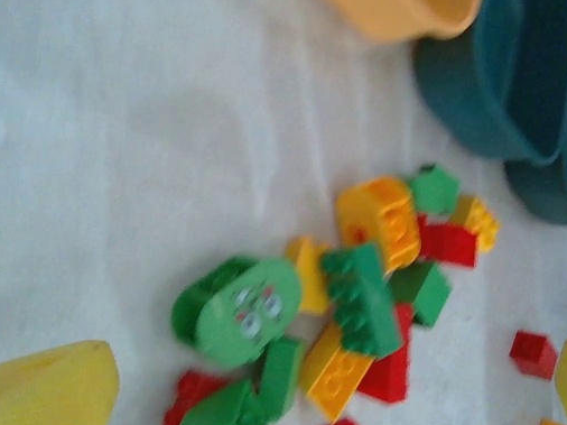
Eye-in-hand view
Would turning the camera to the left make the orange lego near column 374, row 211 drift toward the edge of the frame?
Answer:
Yes
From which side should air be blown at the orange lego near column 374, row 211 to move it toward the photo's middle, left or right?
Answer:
Right
